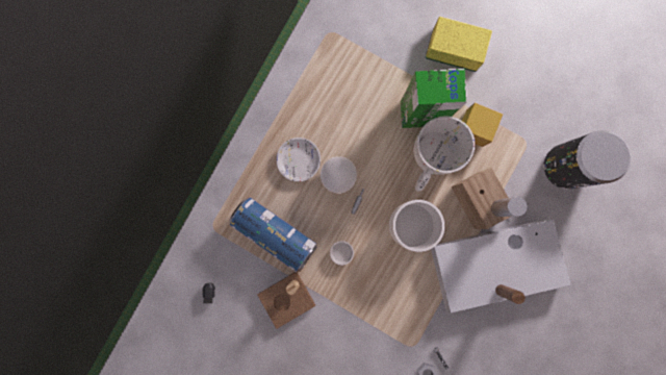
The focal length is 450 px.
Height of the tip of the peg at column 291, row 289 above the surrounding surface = 2 in
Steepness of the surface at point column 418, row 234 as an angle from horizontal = 0°
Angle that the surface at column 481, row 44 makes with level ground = 1°
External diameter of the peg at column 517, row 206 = 1 in
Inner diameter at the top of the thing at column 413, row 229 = 3 in
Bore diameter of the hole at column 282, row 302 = 1 in
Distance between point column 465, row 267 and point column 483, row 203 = 4 in
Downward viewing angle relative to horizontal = 85°
